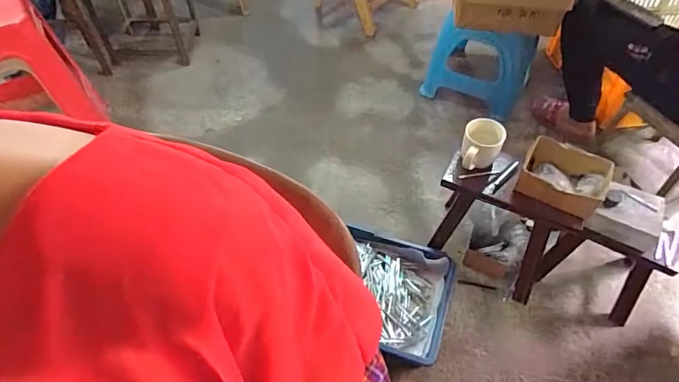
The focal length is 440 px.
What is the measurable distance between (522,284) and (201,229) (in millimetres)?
1027

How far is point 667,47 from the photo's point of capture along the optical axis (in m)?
1.01

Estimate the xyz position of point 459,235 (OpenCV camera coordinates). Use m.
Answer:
(0.320, 0.119, 1.155)

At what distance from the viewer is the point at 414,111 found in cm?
143.1

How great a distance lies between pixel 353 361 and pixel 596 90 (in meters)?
1.32

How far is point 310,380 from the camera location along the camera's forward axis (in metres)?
0.28

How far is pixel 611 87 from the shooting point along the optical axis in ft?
4.29

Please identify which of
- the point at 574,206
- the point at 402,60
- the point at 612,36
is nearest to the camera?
the point at 574,206

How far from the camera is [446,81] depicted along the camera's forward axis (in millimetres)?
1476

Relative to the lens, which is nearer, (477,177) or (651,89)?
(477,177)

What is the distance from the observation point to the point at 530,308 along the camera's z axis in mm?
1033

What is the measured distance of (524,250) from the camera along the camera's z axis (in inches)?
41.76

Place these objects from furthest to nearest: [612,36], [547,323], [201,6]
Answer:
[201,6]
[612,36]
[547,323]

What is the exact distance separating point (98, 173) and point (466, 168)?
33.50 inches

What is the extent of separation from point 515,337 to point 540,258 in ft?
0.62

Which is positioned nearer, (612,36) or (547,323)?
(547,323)

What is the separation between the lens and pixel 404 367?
95.6 centimetres

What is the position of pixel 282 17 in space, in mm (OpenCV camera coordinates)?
(-238, -727, 1827)

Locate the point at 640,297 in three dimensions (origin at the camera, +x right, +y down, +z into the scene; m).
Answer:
(0.708, 0.250, 1.026)

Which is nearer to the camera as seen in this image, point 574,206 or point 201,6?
point 574,206

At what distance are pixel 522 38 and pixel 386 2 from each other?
0.68 m

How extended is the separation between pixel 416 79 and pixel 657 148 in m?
0.77

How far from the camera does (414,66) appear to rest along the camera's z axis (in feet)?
5.16
